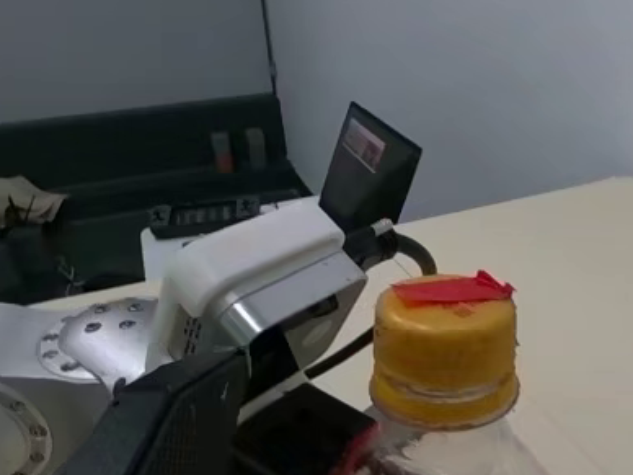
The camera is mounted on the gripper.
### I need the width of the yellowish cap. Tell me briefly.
That'd be about 26 mm.

